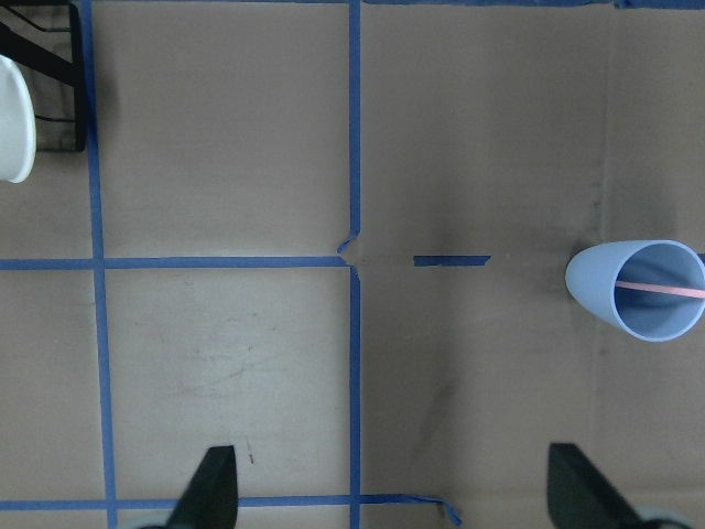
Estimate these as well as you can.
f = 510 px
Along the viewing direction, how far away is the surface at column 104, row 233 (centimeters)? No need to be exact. About 47 cm
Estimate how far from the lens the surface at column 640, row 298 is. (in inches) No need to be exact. About 18 in
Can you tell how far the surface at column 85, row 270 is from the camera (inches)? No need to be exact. About 19 in
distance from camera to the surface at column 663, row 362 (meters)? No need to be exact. About 0.51 m
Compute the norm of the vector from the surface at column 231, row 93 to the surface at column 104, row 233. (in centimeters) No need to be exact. About 18 cm
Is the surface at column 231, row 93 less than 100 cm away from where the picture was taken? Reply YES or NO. YES
